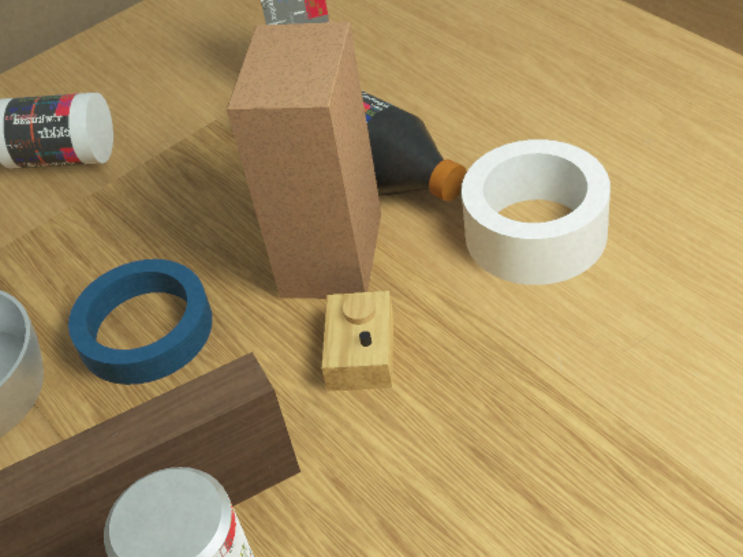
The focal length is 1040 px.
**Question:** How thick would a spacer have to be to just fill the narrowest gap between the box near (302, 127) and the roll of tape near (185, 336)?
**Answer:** 5.2 cm.

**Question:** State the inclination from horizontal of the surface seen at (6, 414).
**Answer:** 80 deg.

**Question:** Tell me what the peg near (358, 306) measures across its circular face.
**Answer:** 2.3 cm.

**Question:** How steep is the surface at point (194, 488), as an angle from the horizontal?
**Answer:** 0 deg.

